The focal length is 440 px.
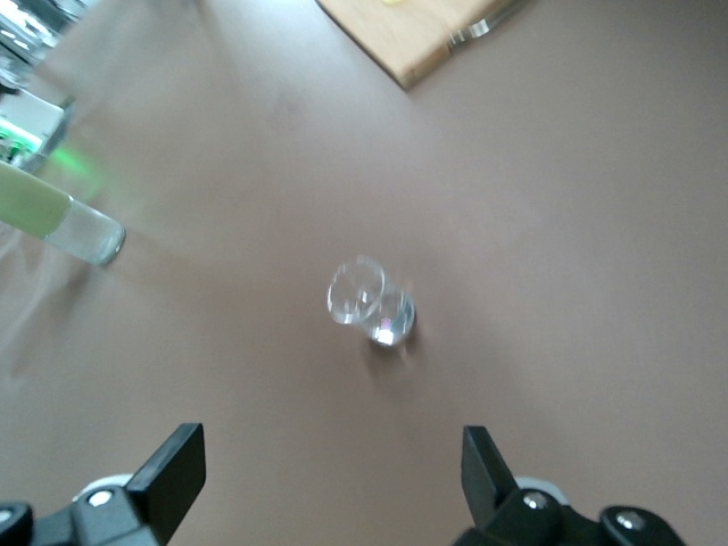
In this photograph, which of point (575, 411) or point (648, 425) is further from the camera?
point (575, 411)

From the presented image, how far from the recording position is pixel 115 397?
499 mm

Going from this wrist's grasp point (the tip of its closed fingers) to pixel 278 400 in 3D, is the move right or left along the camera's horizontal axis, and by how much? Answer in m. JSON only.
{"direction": "left", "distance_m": 0.067}

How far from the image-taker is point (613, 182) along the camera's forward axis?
0.320 metres

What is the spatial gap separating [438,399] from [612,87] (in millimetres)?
287

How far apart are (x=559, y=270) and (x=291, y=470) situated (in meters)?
0.256

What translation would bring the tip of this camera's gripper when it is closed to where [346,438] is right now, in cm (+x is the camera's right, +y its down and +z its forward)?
(-0.5, 6.6, 17.4)

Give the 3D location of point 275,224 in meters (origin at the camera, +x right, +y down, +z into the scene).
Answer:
(-0.101, -0.056, 0.489)

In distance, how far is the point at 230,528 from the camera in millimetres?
354

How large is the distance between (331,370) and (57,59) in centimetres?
152.9

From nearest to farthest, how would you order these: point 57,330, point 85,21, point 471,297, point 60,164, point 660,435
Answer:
point 660,435, point 471,297, point 57,330, point 60,164, point 85,21

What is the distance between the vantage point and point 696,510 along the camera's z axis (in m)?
0.225

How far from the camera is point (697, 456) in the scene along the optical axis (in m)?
0.233

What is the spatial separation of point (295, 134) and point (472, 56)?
8.87 inches

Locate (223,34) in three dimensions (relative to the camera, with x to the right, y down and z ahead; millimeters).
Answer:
(-260, -436, 793)

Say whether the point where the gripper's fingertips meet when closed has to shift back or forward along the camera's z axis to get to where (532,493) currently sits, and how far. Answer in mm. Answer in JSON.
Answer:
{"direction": "back", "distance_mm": 56}

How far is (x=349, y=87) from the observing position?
53.2cm

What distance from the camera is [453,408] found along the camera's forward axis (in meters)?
0.308

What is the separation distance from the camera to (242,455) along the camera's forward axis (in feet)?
1.240

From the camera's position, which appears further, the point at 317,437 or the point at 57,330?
the point at 57,330

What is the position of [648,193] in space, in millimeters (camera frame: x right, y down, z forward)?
(196, -56, 304)

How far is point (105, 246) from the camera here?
63.1cm

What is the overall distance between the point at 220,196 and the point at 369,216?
244mm

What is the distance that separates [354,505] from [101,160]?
31.54 inches

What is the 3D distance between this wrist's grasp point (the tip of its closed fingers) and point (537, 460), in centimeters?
16.6

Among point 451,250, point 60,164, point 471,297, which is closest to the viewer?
point 471,297

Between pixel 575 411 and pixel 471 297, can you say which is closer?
pixel 575 411
